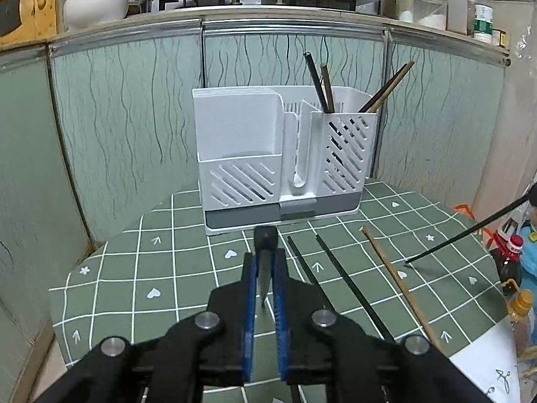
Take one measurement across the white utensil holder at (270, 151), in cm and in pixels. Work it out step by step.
Real size ≈ 19.1 cm
Edges: (283, 86), (293, 218)
Size in the image = sqrt((293 - 283)^2 + (218 - 86)^2) = 132 px
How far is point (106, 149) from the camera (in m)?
0.758
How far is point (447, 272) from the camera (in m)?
0.332
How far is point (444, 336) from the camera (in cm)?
25.1
